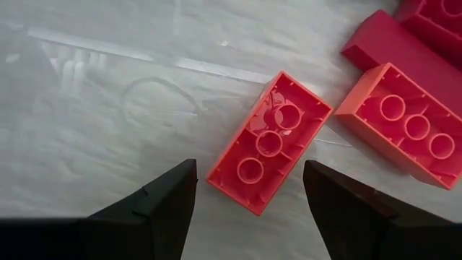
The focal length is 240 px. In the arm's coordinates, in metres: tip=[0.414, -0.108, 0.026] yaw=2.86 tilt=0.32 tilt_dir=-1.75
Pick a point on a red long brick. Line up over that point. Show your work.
Red long brick: pixel (269, 141)
Spot straight below the gripper: (251, 167)
Gap right in the picture ≈ 0.009 m
Gap up in the picture ≈ 0.013 m
Picture right, in the arm's axes = (cos(yaw), sin(yaw)) = (cos(2.86), sin(2.86)) = (-0.961, 0.278)
Picture up, in the arm's axes = (-sin(yaw), cos(yaw)) = (-0.278, -0.961)
Move = gap right × picture right + gap up × picture up = 0.009 × (-0.961, 0.278) + 0.013 × (-0.278, -0.961) = (-0.012, -0.010) m
Goal = tip + move = (0.414, -0.108) + (-0.012, -0.010) = (0.402, -0.118) m
Distance to move = √((-0.012)² + (-0.010)²) = 0.016 m
Lined up before moving (within 0.02 m)? 0.016 < 0.02, so yes
